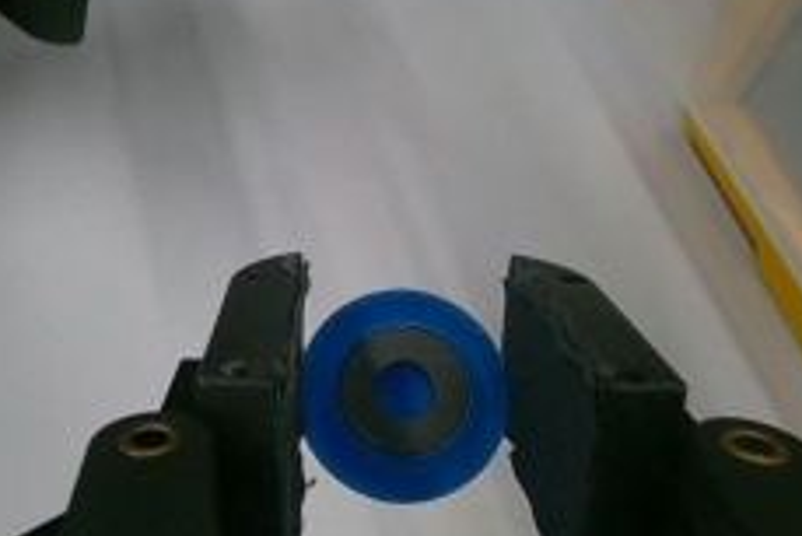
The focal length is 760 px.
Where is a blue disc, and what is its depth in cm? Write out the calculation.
Pixel: (404, 369)
Edges: (404, 292), (404, 502)
Apparent size = 502 - 292 = 210 px
True size ≈ 2.3 cm
Depth = focal length · true size / apparent size = 760 · 2.3 / 210 = 8.3 cm
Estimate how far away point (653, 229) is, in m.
0.303
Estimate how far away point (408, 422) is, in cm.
8.4
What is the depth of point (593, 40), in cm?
35.0
